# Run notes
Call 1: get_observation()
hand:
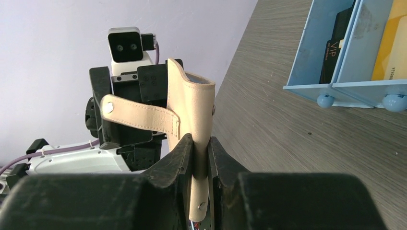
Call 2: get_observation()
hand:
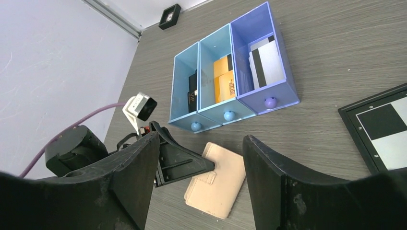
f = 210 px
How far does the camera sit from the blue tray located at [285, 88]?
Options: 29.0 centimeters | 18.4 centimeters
29.0 centimeters
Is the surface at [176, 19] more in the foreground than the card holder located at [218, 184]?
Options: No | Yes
No
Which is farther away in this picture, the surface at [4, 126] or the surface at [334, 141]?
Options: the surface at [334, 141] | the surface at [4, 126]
the surface at [4, 126]
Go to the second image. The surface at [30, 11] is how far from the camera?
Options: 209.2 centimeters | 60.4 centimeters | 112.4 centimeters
60.4 centimeters
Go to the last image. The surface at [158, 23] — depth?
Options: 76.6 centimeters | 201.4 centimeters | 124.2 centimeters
76.6 centimeters
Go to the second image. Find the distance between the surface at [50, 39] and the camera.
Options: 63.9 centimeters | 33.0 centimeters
63.9 centimeters
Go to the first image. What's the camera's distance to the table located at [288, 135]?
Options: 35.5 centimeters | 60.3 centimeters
35.5 centimeters
